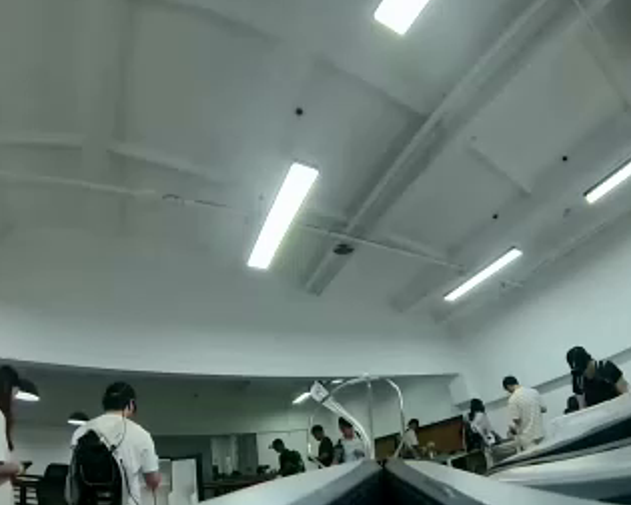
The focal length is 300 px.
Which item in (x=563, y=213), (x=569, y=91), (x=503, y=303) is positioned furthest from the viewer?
(x=503, y=303)

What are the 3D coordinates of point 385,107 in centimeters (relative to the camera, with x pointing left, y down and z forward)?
(-59.8, -135.5, 269.2)

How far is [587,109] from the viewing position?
239.4 cm

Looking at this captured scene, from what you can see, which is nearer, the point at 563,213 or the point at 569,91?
the point at 569,91

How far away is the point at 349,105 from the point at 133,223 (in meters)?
2.77

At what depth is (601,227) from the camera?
10.441ft

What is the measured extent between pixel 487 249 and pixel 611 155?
6.660 ft

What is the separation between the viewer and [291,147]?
3.00m

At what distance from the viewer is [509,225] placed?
11.467 feet

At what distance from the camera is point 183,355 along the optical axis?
334.4 cm

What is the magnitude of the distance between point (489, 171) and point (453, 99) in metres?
1.07

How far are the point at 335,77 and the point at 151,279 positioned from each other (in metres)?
3.12

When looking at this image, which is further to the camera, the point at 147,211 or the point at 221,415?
the point at 221,415

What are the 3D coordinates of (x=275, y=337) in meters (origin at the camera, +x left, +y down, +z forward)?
(0.546, 1.095, 3.882)

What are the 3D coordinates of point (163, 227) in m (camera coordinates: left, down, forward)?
(1.839, -0.341, 3.645)

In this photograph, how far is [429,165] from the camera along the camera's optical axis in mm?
2898

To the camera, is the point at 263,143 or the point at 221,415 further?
the point at 221,415

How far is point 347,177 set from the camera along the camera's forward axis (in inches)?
127.91

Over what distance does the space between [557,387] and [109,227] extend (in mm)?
6389

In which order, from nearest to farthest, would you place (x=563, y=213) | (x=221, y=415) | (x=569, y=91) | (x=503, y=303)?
(x=569, y=91), (x=563, y=213), (x=503, y=303), (x=221, y=415)

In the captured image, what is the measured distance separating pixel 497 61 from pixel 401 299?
3.58 m

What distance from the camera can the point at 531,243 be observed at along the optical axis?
370.1 cm

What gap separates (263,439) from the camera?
18.452ft
